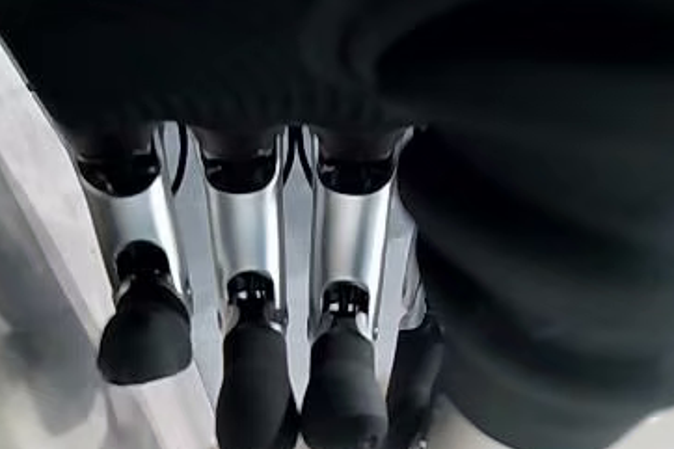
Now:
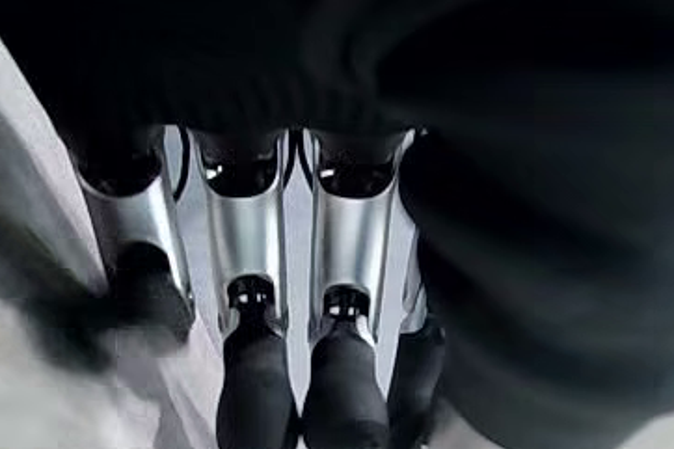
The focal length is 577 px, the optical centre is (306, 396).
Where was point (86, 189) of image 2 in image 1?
on the gripper
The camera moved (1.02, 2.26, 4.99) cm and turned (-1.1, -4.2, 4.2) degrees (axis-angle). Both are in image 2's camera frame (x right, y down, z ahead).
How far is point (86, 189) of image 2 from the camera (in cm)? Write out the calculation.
Same point in image 1: it moves with the camera, so can't triangulate
Depth by eye ≈ 10.8 cm
